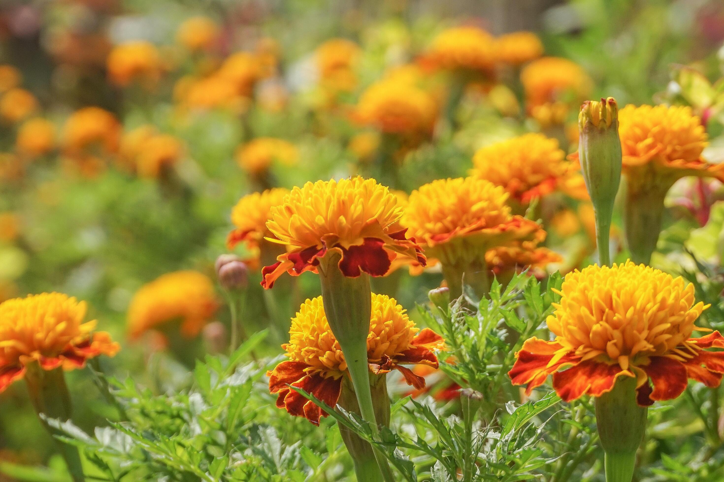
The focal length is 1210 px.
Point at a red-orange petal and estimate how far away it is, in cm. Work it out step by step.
Pixel: (585, 380)
Edges: (552, 387), (621, 370)
Apparent span = √((621 − 552)² + (387 − 370)²) = 71 px
Real span ≈ 1.5 cm
Distance from the camera = focal length × real span ÷ apparent span = 1210 × 1.5 ÷ 71 = 25.6 cm
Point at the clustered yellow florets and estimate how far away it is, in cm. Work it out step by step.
Pixel: (624, 312)
Edges: (547, 319), (708, 305)
Apparent span = √((708 − 547)² + (319 − 305)²) = 162 px
Real span ≈ 3.6 cm
Distance from the camera = focal length × real span ÷ apparent span = 1210 × 3.6 ÷ 162 = 26.9 cm
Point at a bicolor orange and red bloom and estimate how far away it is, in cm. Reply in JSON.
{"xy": [624, 336], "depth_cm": 26.5}
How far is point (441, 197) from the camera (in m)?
0.333
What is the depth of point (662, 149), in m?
0.333
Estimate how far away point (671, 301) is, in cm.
26.4
